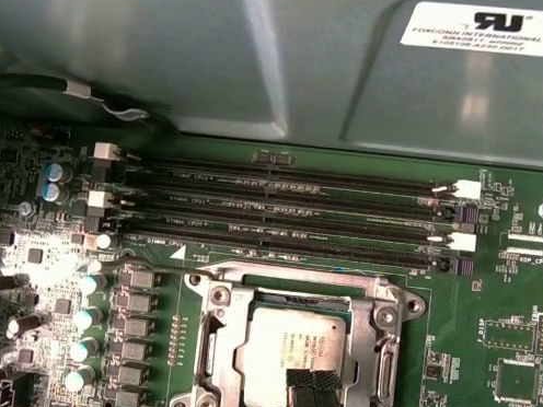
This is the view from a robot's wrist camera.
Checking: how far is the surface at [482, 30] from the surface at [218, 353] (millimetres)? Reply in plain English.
Going straight from the surface at [482, 30] to the surface at [218, 353] covers 151 mm.

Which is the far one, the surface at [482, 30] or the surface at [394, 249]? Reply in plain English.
Between the surface at [482, 30] and the surface at [394, 249], the object deeper in the scene is the surface at [394, 249].

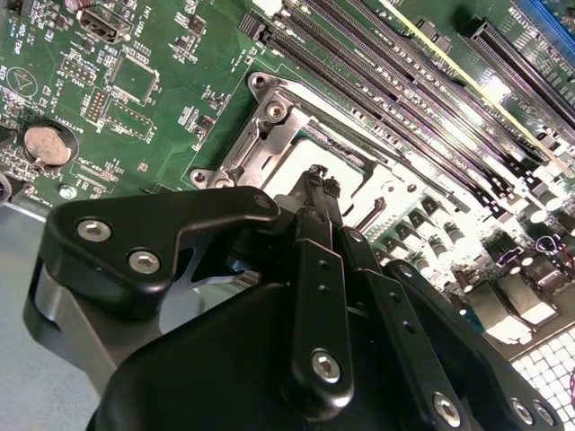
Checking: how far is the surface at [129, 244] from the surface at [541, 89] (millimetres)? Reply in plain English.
Going straight from the surface at [129, 244] to the surface at [541, 89] covers 169 mm.

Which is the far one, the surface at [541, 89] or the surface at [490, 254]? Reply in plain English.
Between the surface at [541, 89] and the surface at [490, 254], the object deeper in the scene is the surface at [490, 254].

